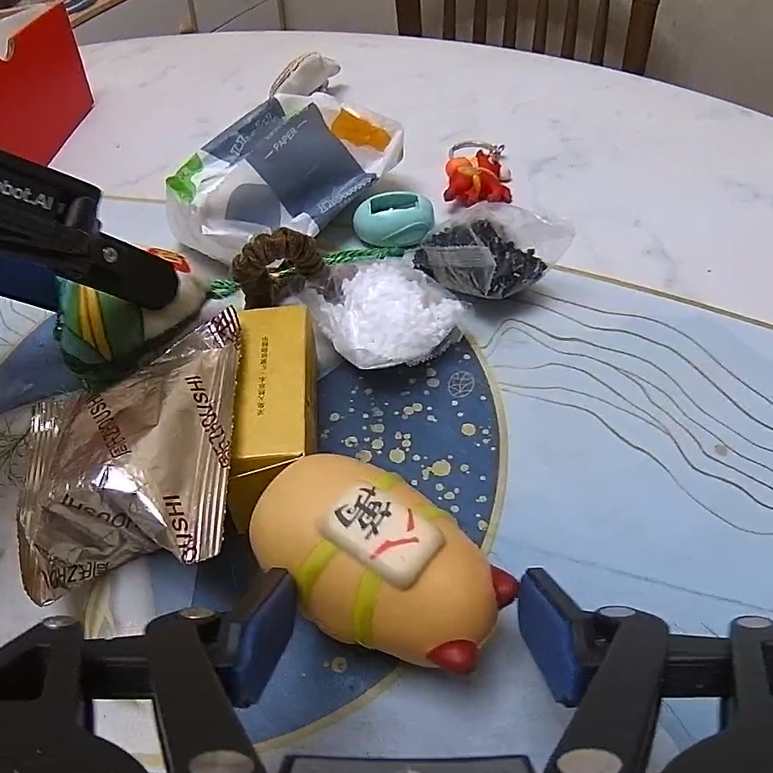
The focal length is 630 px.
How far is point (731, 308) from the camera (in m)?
0.28
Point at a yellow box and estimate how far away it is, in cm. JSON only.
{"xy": [275, 386], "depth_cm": 21.2}
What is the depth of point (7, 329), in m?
0.29
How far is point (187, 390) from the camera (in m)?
0.21
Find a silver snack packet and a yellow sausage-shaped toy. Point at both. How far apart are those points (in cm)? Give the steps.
Silver snack packet: at (130, 465), depth: about 18.1 cm
Yellow sausage-shaped toy: at (386, 571), depth: about 13.7 cm
Gap across the image: about 8.4 cm
Depth gap = 18.1 - 13.7 = 4.4 cm
Distance = sqrt(gap across the image^2 + depth gap^2) = sqrt(8.4^2 + 4.4^2) = 9.5 cm
